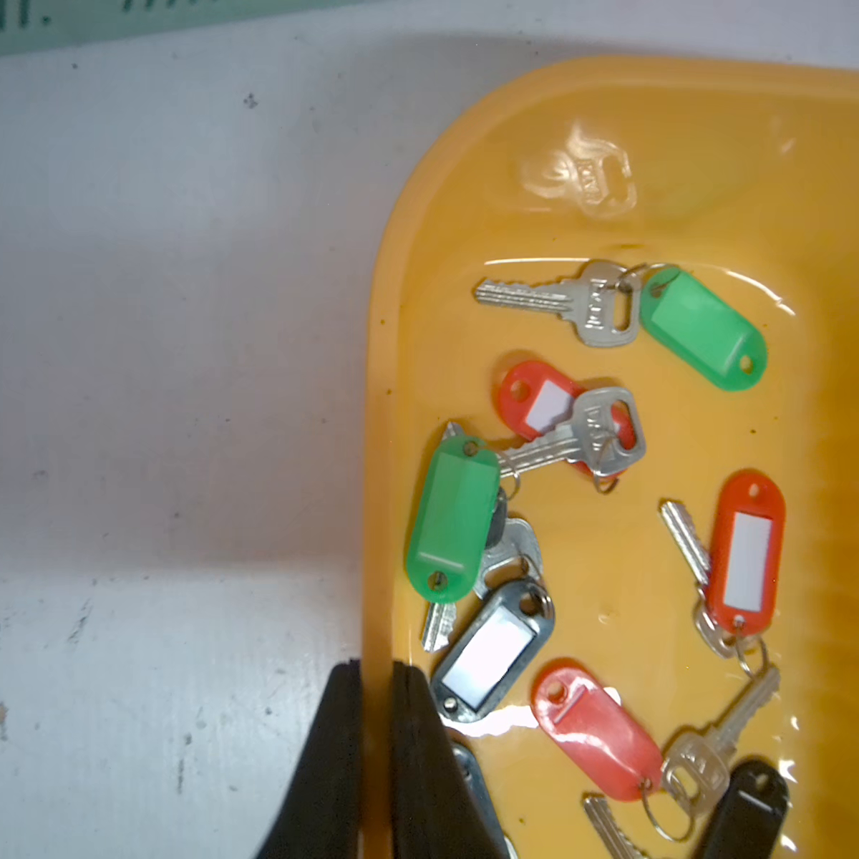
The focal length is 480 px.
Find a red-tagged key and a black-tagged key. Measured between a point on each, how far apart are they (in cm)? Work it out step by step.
Red-tagged key: pixel (581, 717), depth ≈ 15.5 cm
Black-tagged key: pixel (749, 815), depth ≈ 15.6 cm
Offset across the image ≈ 6.4 cm
Depth offset = 15.6 − 15.5 = 0.1 cm
Straight-line distance = √(offset across the image² + depth offset²) = √(6.4² + 0.1²) = 6.4 cm
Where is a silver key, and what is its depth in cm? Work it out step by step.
Location: (581, 299)
Opposite edges: (483, 303), (638, 303)
Span in pixels = 638 − 483 = 155 px
Real span ≈ 5.2 cm
Depth = focal length × real span ÷ span in pixels = 480 × 5.2 ÷ 155 = 16.1 cm
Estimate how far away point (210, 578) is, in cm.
14.9
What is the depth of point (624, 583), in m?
0.159
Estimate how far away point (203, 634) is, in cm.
14.9
